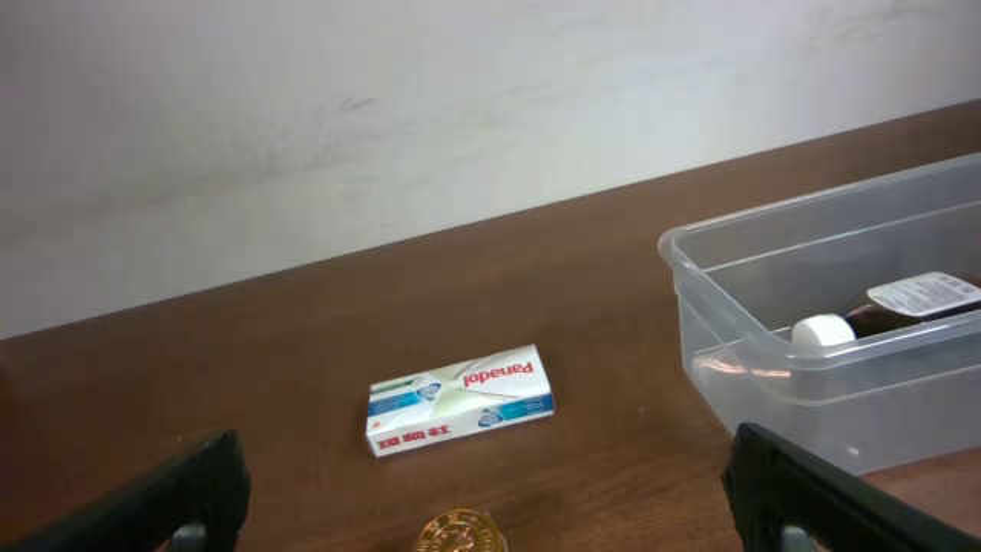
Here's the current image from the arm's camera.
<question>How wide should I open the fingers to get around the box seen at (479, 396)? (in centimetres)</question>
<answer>My estimate is 4.8 centimetres.</answer>
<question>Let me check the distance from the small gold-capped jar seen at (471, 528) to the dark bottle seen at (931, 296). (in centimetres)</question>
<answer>The distance is about 30.7 centimetres.</answer>
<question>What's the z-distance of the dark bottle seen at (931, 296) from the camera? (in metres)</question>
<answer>Looks like 0.301 metres.</answer>
